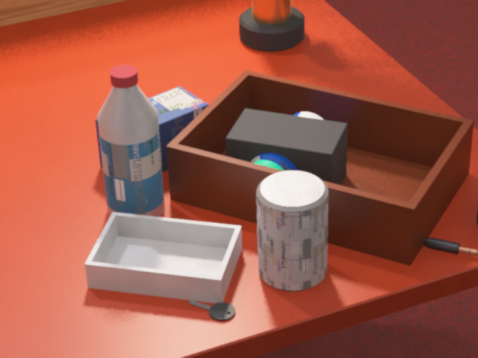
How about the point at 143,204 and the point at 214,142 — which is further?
the point at 214,142

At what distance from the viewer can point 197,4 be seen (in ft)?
6.149

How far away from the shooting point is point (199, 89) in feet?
5.411

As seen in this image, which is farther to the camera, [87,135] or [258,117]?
[87,135]

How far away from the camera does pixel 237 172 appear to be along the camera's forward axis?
136.0 centimetres

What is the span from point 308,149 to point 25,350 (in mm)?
390

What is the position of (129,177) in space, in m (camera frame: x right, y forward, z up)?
(-0.122, 1.353, 0.002)

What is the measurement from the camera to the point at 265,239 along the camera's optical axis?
1256 millimetres

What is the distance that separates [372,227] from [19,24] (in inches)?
29.94

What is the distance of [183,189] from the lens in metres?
1.412

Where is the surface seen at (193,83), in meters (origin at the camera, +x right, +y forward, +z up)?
(-0.063, 1.664, 0.131)

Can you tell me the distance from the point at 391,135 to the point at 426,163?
0.179 ft

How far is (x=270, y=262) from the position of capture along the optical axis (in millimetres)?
1267

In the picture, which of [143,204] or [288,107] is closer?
[143,204]

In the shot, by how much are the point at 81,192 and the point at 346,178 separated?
1.042 feet

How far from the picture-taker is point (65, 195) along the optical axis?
1.444 meters

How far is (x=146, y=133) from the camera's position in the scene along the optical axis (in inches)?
52.38
